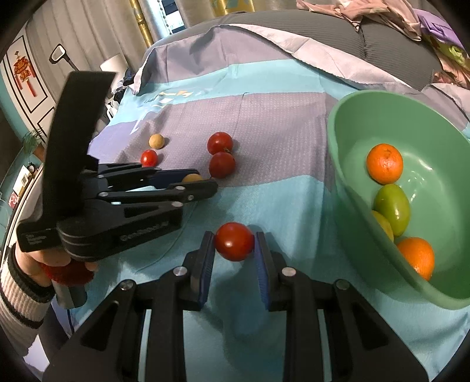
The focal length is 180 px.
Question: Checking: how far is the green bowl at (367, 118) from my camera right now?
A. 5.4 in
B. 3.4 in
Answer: A

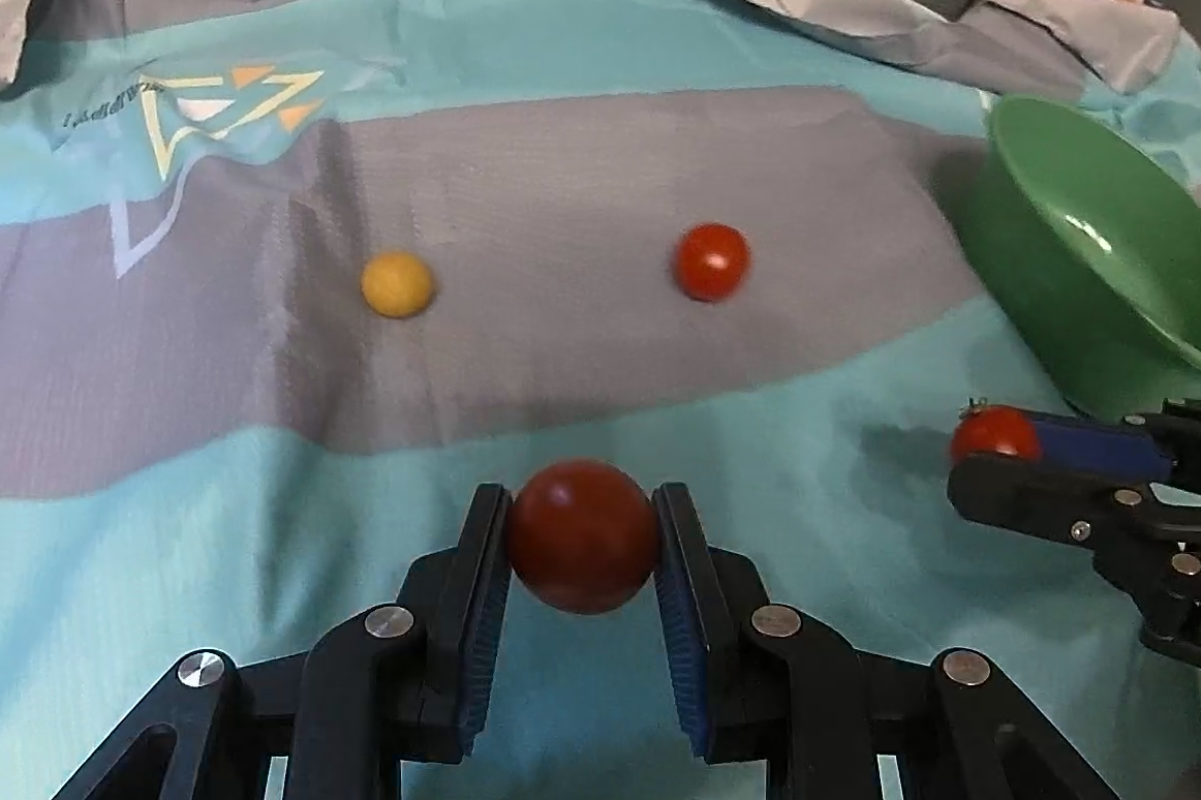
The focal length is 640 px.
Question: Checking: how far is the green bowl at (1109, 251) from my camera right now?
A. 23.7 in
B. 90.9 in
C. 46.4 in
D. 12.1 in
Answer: D

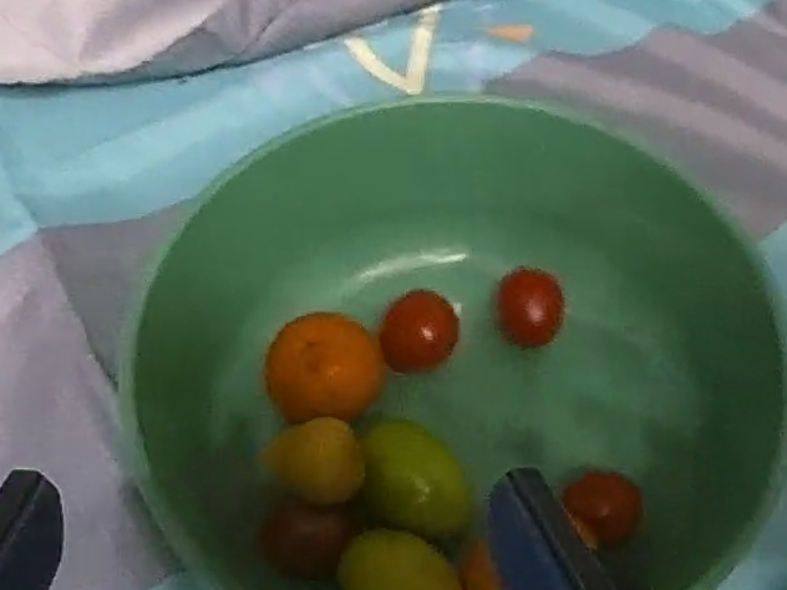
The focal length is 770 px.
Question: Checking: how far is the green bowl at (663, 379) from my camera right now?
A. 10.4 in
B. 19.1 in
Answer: A

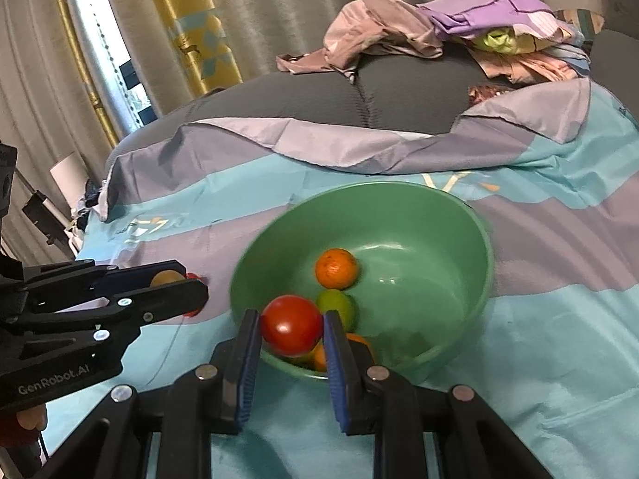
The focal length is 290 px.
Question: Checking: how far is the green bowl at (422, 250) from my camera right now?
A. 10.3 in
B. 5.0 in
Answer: A

